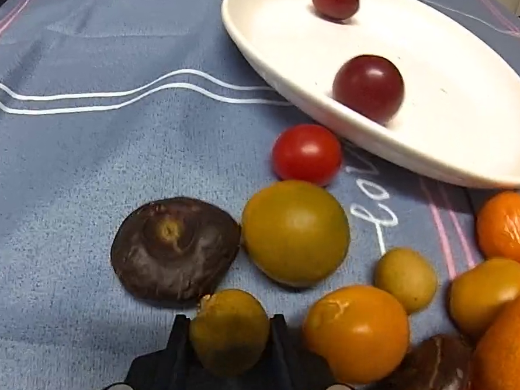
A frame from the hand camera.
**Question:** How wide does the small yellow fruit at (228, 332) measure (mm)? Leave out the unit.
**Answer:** 24

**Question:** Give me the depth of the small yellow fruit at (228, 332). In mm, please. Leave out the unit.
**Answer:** 107

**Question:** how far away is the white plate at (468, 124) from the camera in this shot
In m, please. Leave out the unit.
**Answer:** 0.204

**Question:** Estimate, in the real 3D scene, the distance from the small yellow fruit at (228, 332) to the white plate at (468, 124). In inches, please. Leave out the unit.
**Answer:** 8.9

